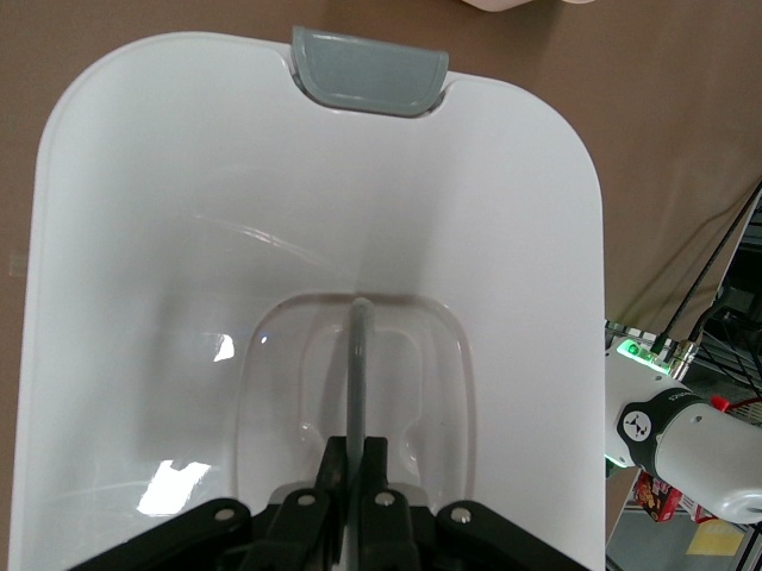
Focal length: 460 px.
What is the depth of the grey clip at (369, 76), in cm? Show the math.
Physical span ≈ 5.7 cm
Opposite edges: (291, 63), (443, 89)
Span in the image = √((443 − 291)² + (89 − 63)²) = 154 px
Distance = focal length × physical span ÷ span in the image = 460 × 5.7 ÷ 154 = 17.0 cm
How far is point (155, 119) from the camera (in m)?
0.158
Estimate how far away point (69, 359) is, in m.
0.155
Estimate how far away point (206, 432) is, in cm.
18.2
